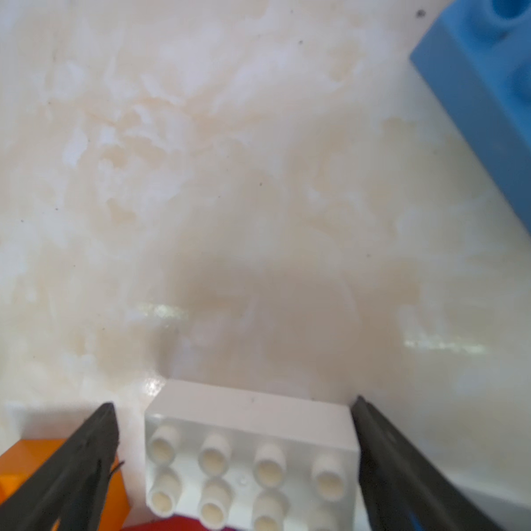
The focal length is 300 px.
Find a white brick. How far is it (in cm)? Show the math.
Pixel: (248, 460)
Opposite edges: (146, 448), (357, 478)
Apparent size = sqrt((357 - 146)**2 + (478 - 448)**2) = 213 px
True size ~ 6.0 cm
Distance = focal length * true size / apparent size = 300 * 6.0 / 213 = 8.5 cm
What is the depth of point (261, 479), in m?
0.082
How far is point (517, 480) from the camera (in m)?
0.091
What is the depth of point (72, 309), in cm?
11.7
